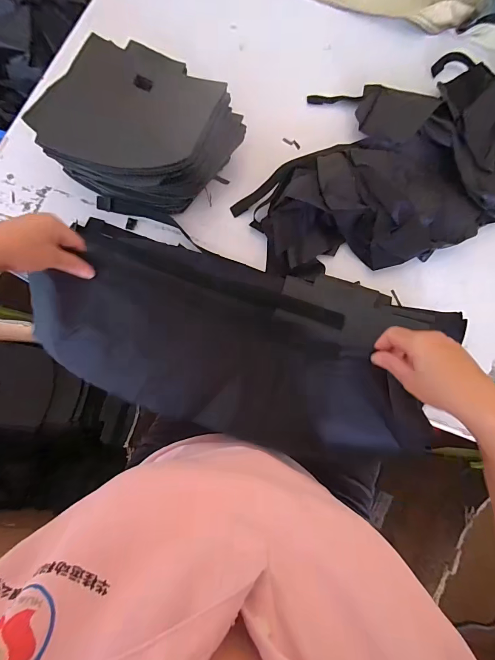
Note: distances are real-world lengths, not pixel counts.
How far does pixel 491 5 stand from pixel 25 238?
85.1 centimetres

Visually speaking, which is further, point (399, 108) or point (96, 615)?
point (399, 108)

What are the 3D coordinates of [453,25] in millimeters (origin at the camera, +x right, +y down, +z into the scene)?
(385, -569, 616)

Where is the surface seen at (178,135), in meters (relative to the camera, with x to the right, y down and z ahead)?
(-0.103, -0.291, 0.493)

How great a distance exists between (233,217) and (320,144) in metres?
0.205

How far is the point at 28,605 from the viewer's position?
0.169 meters

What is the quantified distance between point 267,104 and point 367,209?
0.269m

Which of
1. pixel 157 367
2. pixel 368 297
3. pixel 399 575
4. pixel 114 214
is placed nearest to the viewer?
pixel 399 575

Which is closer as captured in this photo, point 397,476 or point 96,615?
point 96,615

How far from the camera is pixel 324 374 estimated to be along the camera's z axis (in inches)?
16.52

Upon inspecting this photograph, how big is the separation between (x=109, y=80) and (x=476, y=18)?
2.179 feet

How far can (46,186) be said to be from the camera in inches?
21.46

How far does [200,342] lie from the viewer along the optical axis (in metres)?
0.441

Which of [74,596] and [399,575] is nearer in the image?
[74,596]

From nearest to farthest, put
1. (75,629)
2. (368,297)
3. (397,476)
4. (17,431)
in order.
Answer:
(75,629) → (368,297) → (17,431) → (397,476)

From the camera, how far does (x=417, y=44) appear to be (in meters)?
0.611

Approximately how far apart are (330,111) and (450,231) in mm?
295

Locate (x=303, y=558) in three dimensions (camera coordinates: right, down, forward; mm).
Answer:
(39, 161, 233)

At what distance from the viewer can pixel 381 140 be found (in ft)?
1.753

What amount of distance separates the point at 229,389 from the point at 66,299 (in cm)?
23.9

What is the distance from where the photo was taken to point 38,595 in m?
0.174

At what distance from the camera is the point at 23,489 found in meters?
1.003

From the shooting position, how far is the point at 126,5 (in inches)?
23.95
